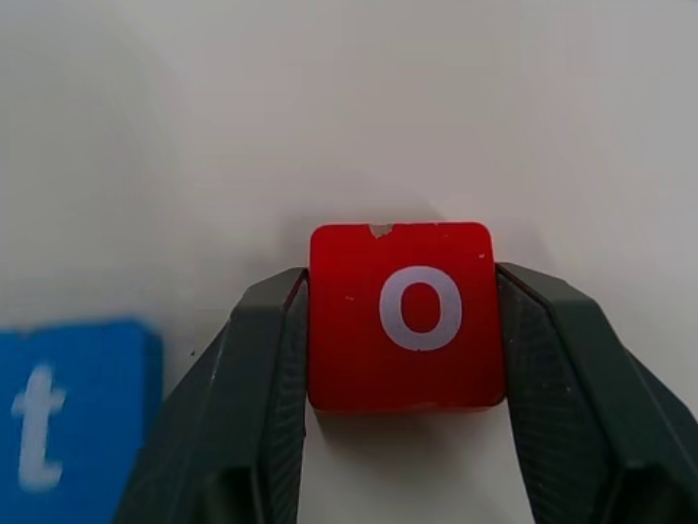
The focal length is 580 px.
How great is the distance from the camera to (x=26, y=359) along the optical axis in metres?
0.097

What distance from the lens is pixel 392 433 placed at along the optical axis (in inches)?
4.28

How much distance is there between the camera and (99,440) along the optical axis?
0.093 metres

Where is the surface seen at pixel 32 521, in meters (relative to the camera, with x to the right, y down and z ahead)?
(-0.047, 0.039, 0.089)

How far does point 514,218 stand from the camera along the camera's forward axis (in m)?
0.122

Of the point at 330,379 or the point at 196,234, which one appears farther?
the point at 196,234

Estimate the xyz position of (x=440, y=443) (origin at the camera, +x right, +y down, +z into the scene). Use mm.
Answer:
(17, 34, 107)

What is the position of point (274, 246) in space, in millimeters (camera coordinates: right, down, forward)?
(-16, -3, 123)

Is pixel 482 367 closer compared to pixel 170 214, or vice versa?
pixel 482 367

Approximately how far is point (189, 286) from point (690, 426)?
0.302ft

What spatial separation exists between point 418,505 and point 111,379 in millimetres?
57

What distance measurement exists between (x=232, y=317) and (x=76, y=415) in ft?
0.123

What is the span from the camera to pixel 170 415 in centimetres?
6.5

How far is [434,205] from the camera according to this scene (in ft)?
0.409

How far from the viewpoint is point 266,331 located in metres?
0.073

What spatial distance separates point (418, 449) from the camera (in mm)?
107

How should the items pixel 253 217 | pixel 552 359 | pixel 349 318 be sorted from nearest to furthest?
pixel 552 359 → pixel 349 318 → pixel 253 217

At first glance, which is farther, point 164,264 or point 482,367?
point 164,264

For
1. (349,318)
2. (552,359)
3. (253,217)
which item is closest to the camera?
(552,359)

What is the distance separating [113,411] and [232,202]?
0.166ft

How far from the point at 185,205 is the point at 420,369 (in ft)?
0.215

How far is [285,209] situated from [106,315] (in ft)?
0.139

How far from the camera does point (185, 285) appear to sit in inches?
4.72
